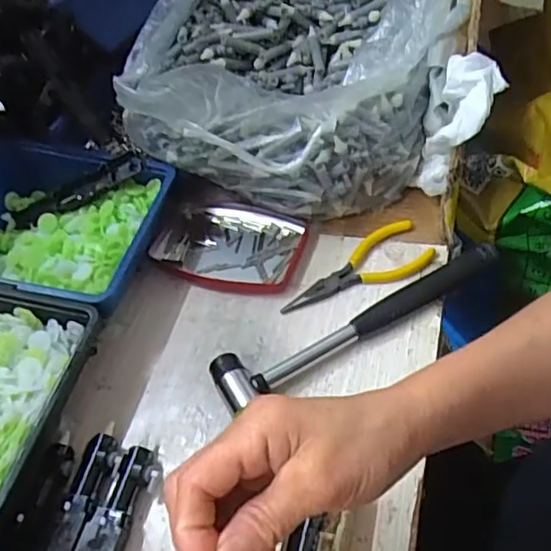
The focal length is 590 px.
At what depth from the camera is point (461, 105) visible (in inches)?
18.19

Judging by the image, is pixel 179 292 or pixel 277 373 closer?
pixel 277 373

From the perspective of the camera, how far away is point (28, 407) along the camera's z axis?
1.259ft

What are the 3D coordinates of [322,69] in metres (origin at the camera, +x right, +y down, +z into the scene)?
(0.044, -0.190, 0.530)

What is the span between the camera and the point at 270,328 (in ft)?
1.467

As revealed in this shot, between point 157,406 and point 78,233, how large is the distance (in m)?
0.161

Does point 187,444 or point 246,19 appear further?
point 246,19

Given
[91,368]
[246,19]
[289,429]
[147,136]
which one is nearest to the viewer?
[289,429]

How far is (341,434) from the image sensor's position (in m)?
0.245

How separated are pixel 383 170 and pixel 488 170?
112 millimetres

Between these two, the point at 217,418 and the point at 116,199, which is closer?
the point at 217,418

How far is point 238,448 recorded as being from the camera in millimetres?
241

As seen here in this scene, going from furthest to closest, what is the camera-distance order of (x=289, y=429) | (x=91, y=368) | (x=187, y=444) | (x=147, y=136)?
(x=147, y=136) → (x=91, y=368) → (x=187, y=444) → (x=289, y=429)

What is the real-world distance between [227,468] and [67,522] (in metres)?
0.176

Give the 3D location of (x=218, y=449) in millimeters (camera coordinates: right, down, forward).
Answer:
(-22, 70, 243)

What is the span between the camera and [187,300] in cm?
47.4

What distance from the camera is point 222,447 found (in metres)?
0.243

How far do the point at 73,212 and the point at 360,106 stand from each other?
9.92 inches

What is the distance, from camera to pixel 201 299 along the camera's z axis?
1.552 feet

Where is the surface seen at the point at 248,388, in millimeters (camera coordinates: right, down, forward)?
(-17, 75, 399)

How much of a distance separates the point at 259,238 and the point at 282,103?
4.61 inches

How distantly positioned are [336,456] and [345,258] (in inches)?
10.10

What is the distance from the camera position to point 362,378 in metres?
0.410
